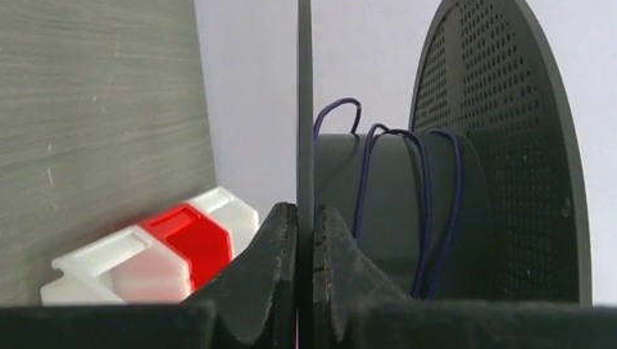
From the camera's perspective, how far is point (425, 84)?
0.24 metres

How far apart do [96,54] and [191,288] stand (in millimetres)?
253

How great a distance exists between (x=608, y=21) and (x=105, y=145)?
67.9cm

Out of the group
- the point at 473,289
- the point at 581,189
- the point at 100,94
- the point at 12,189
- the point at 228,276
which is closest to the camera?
the point at 228,276

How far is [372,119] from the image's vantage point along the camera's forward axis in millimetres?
831

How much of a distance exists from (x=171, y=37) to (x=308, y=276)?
0.68 m

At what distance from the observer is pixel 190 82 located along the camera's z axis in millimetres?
782

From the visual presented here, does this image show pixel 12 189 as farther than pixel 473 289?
Yes

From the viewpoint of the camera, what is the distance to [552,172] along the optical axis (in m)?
0.14

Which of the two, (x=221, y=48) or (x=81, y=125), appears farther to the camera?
(x=221, y=48)

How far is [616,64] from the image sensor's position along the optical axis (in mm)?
764

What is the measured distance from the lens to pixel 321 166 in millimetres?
181

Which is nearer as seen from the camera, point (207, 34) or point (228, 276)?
point (228, 276)

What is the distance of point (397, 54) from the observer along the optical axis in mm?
811

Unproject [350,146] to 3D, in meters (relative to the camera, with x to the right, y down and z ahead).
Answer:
(0.014, -0.009, 0.185)

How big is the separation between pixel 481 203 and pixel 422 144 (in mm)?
27

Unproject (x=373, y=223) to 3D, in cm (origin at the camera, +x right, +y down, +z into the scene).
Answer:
(2.0, 1.5, 17.4)

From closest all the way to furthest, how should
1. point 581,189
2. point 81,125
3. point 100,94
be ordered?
point 581,189
point 81,125
point 100,94

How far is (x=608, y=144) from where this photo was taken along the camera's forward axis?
0.78 metres

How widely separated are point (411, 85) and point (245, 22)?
0.880 ft

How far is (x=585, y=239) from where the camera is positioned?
0.12 meters

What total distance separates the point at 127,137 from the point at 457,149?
0.49 metres

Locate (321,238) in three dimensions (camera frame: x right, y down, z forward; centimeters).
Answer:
(0.3, 1.3, 11.6)
